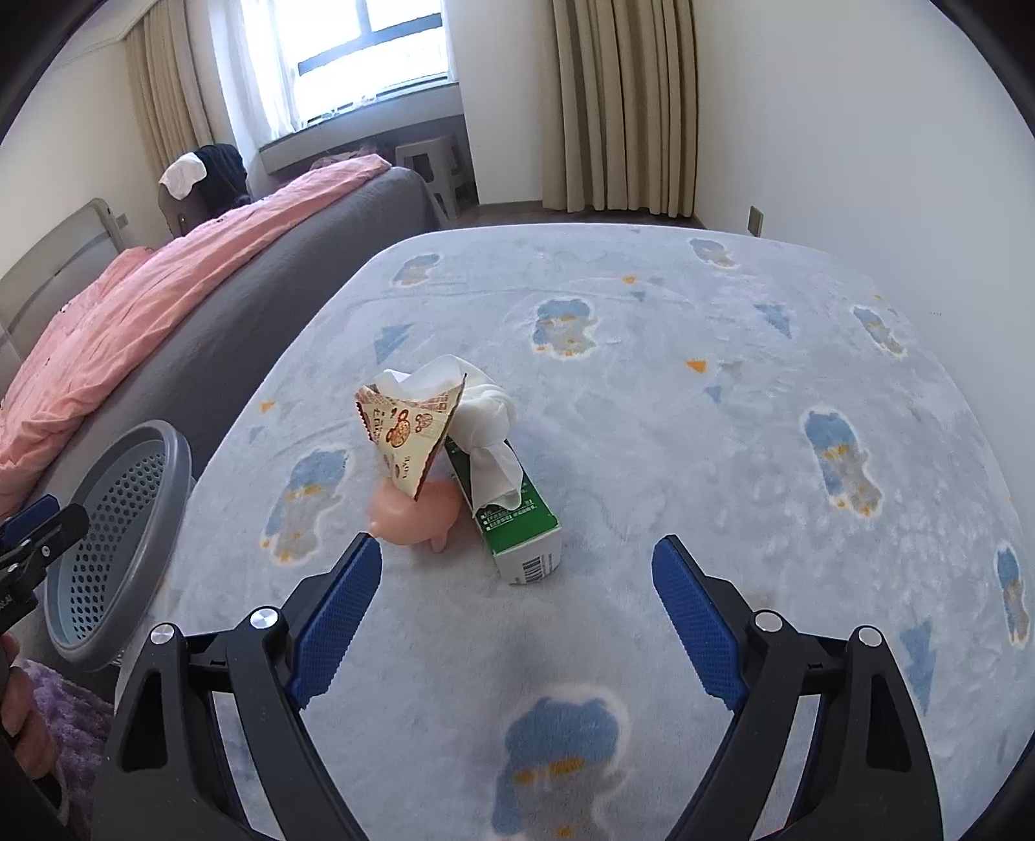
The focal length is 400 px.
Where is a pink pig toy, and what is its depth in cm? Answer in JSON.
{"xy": [404, 521], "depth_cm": 16.5}
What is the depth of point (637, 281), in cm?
34.8
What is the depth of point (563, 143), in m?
1.388
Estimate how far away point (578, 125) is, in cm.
131.2
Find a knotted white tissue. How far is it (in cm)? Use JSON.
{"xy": [483, 418], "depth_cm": 16.3}
